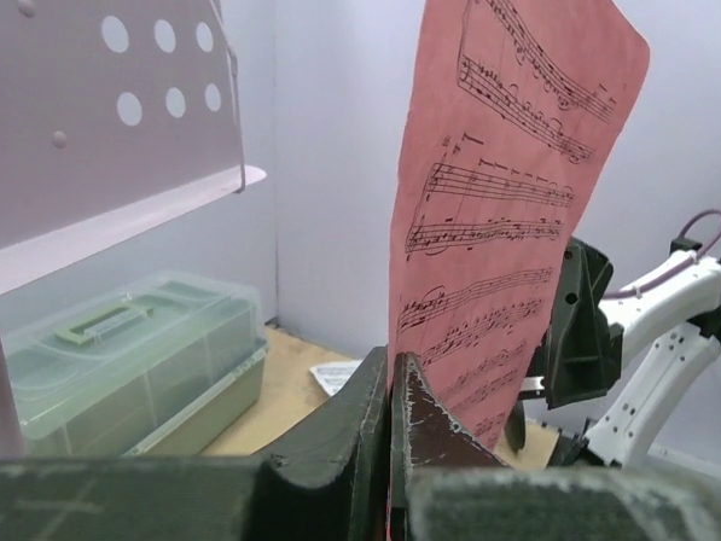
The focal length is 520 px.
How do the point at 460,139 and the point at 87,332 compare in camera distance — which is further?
the point at 87,332

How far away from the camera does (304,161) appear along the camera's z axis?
1100 mm

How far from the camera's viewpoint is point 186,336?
0.73m

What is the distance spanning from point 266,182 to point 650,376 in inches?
32.96

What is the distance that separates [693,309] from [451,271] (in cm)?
50.5

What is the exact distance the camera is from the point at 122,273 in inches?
35.98

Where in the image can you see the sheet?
(505, 198)

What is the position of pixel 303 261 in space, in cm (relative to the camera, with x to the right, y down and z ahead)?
(-12.1, -2.0, 117.6)

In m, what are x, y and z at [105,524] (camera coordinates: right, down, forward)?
(-0.015, 0.015, 0.032)

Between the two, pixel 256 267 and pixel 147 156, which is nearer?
pixel 147 156

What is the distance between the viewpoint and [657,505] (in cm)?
3.0

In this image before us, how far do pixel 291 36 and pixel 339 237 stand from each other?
1.317 ft

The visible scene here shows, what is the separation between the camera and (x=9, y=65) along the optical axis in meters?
0.27

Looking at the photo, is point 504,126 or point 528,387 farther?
point 528,387

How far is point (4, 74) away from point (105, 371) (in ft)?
1.41

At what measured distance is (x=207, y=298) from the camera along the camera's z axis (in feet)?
2.75

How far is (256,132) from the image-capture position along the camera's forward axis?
42.46 inches

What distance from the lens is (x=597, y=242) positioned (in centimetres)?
81.4
